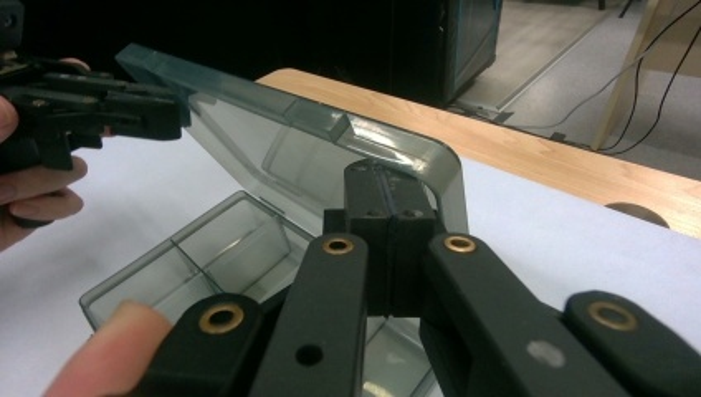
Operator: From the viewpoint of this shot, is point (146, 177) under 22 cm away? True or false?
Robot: false
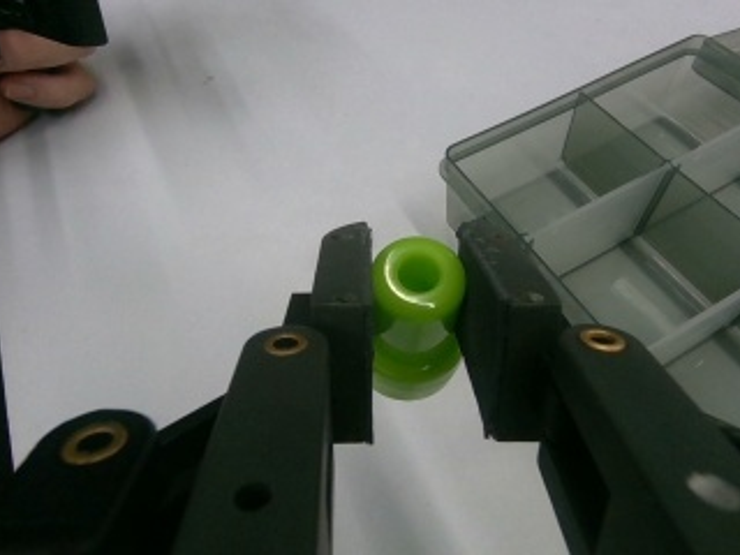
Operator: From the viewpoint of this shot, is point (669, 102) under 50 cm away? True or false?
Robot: true
